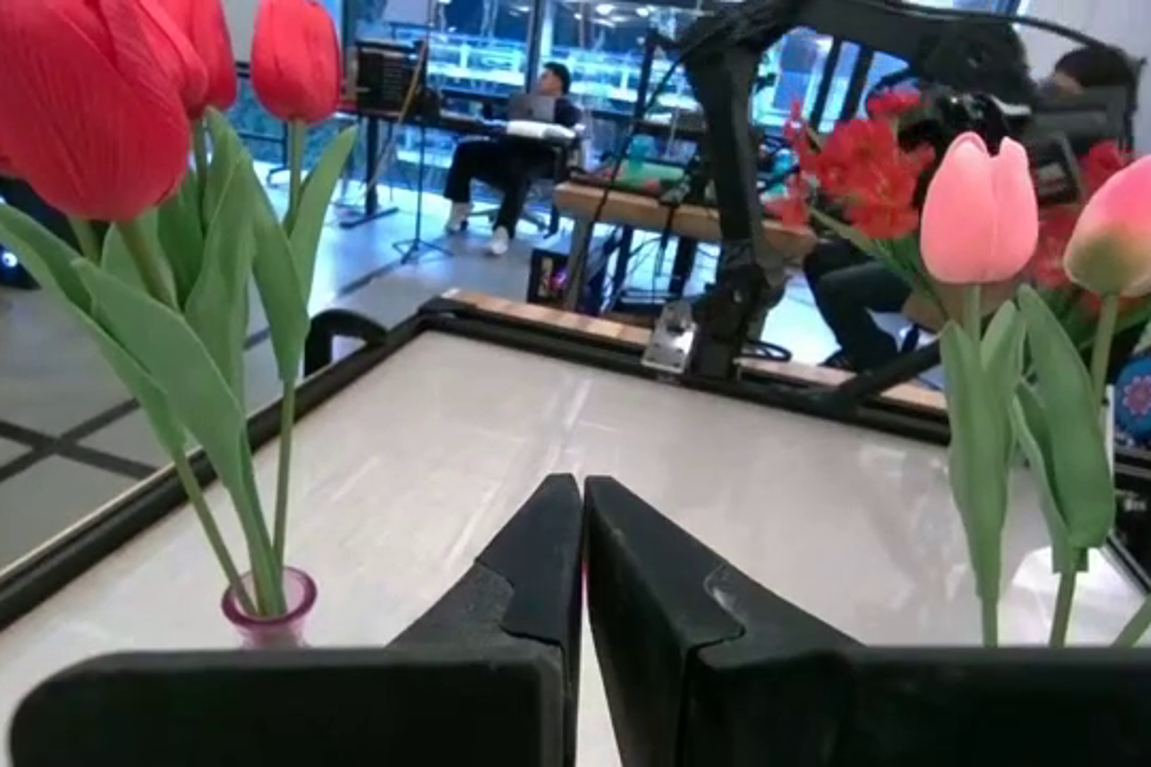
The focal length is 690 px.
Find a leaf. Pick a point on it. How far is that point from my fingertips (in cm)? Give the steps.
Where the fingertips would meet: at (580, 510), depth ≈ 11.0 cm
Leaf: at (1085, 486), depth ≈ 24.5 cm
Forward = object depth − fingertip depth = 24.5 − 11.0 = 13.5 cm
Right of the fingertips ≈ 19.5 cm
Down from the fingertips ≈ 1.6 cm
Total distance = √(forward² + right² + down²) = √(13.5² + 19.5² + 1.6²) = 23.8 cm
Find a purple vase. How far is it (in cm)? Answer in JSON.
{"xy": [276, 631], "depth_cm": 27.8}
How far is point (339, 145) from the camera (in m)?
0.273
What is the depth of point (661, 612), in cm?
6.5
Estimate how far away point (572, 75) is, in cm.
383.1
